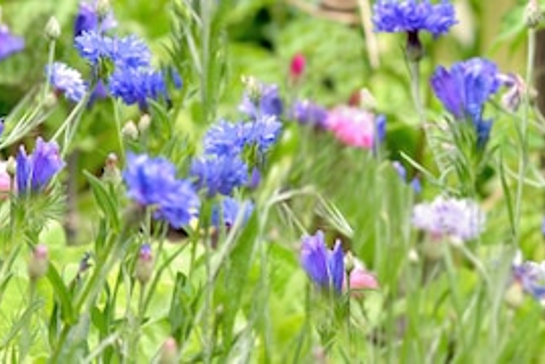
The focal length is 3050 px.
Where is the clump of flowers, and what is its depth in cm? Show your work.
Location: (159, 190)
Opposite edges: (127, 159), (192, 218)
Span in pixels = √((192 - 127)² + (218 - 159)²) = 88 px
True span ≈ 4.2 cm
Distance from the camera = focal length × true span / span in pixels = 3050 × 4.2 / 88 = 145.6 cm
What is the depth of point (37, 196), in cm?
160.1
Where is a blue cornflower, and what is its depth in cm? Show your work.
Location: (468, 92)
Opposite edges: (458, 64), (485, 143)
Span in pixels = √((485 - 458)² + (143 - 64)²) = 83 px
True span ≈ 4.6 cm
Distance from the camera = focal length × true span / span in pixels = 3050 × 4.6 / 83 = 169.0 cm
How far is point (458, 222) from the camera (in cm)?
141.9
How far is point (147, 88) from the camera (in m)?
1.74
